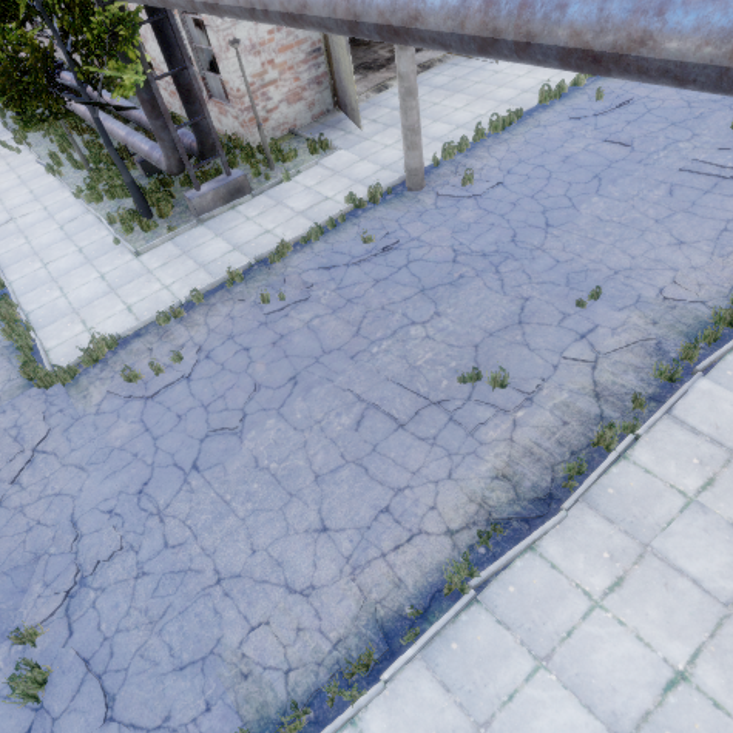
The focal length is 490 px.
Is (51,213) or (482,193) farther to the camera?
(51,213)

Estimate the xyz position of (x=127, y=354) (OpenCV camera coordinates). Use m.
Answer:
(-5.04, -0.22, 10.45)

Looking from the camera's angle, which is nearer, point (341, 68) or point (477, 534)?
point (477, 534)

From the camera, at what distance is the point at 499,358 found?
871 cm

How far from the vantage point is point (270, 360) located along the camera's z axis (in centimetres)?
965

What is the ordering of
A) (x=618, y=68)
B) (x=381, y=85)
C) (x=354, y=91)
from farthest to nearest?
(x=381, y=85) → (x=354, y=91) → (x=618, y=68)

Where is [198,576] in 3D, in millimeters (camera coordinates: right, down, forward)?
(-2366, 2965, 6688)

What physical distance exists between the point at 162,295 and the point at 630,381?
10.1 meters

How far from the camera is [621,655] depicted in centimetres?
524

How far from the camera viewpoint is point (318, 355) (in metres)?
9.52

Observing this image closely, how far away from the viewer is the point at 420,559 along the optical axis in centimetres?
637

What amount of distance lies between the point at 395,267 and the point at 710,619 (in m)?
8.31

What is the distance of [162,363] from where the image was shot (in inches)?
398

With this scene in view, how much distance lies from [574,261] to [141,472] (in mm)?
9167

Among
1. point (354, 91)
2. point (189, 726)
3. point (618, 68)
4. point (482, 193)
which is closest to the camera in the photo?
point (618, 68)

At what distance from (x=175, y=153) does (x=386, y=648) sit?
524 inches

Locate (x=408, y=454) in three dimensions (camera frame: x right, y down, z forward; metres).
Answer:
(0.65, 1.39, 7.59)

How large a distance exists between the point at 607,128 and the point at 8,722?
17.5 metres

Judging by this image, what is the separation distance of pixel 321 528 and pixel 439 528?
1671mm

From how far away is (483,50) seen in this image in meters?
4.54

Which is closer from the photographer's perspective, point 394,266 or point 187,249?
point 394,266

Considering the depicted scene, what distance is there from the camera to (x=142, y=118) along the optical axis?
57.3ft

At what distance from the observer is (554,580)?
591 cm
